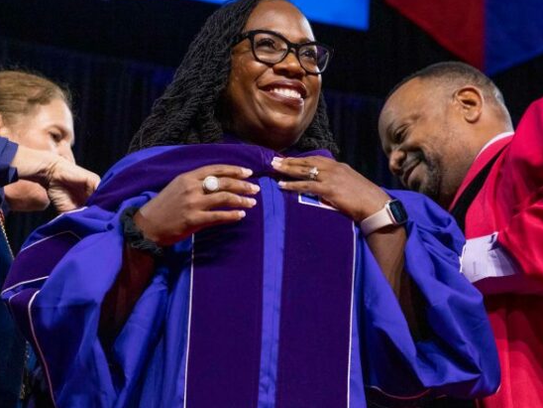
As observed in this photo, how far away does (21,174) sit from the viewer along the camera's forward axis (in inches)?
81.5

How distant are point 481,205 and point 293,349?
846 millimetres

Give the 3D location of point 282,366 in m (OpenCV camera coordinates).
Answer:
(0.02, 0.28, 1.66)

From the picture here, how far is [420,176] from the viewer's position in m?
2.99

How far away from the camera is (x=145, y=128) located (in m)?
2.01

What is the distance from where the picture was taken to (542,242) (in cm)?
201

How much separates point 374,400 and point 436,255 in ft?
1.00

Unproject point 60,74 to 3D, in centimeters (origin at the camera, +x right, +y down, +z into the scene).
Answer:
(-120, -73, 554)

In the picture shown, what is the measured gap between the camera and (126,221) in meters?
1.70

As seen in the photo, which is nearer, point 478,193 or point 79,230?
point 79,230

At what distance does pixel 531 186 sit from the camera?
2165mm

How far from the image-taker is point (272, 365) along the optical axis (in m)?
1.65

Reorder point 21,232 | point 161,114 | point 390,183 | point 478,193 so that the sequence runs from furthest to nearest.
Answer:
1. point 390,183
2. point 21,232
3. point 478,193
4. point 161,114

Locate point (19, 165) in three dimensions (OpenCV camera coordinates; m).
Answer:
(-0.54, -0.08, 2.07)

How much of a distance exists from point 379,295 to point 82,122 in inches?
162

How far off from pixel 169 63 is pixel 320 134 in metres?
3.90

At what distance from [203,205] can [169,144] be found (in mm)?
311

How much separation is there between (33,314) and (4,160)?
21.6 inches

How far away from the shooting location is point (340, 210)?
1.81m

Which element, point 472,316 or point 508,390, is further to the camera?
point 508,390

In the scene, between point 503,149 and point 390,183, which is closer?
point 503,149

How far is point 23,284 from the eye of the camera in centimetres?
167

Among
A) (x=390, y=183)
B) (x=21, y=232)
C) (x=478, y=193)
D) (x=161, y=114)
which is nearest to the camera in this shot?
(x=161, y=114)
